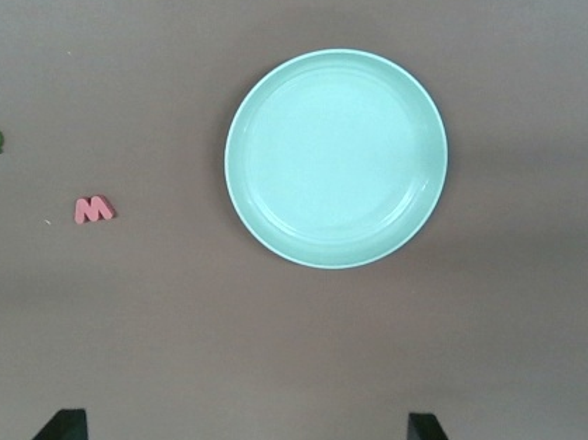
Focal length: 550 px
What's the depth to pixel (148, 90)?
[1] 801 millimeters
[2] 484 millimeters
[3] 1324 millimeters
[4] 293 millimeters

[2]

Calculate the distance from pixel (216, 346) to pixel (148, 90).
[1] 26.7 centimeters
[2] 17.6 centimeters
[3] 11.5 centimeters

[1]

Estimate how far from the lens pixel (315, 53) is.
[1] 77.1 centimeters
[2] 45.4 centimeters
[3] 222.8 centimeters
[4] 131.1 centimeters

[2]

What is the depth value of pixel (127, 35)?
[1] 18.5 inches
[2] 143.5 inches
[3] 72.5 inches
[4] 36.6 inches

[1]

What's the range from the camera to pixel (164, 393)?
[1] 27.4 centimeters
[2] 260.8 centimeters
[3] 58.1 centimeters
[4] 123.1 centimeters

[3]

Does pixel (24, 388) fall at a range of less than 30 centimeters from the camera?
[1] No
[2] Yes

[1]

